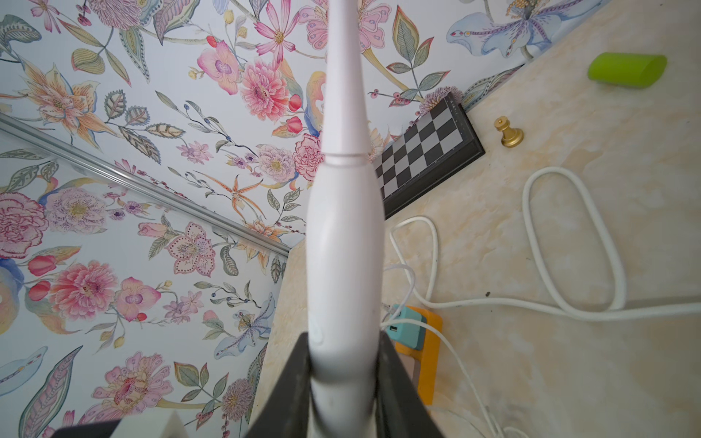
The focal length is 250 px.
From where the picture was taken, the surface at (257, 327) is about 0.819 m away.
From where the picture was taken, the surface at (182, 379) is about 0.649 m away.
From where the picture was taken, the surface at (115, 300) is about 0.629 m away.
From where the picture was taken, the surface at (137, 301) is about 0.657 m away.
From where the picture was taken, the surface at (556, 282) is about 0.261 m away.
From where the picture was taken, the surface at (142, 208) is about 0.755 m away.
